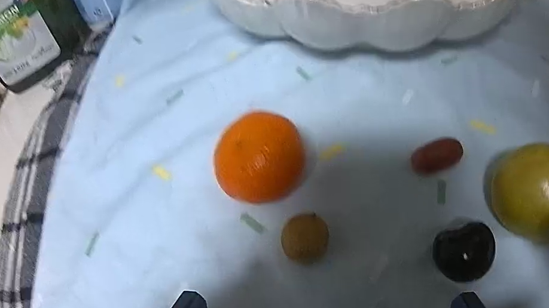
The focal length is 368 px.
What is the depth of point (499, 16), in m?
0.194
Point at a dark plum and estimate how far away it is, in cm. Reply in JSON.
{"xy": [464, 251], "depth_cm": 14.5}
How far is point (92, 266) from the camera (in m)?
0.168
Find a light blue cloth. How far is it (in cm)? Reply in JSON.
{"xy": [189, 74], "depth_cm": 24.0}
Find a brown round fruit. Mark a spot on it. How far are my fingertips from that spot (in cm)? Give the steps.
Where the fingertips would meet: pixel (326, 293), depth ≈ 13.1 cm
Brown round fruit: pixel (306, 238), depth ≈ 15.9 cm
Ahead = object depth - fingertip depth = 15.9 - 13.1 = 2.8 cm
Right of the fingertips ≈ -0.9 cm
Down from the fingertips ≈ -1.7 cm
Total distance = √(ahead² + right² + down²) = √(2.8² + (-0.9)² + (-1.7)²) = 3.4 cm
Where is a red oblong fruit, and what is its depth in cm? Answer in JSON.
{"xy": [437, 155], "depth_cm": 18.3}
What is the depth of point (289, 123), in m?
0.175
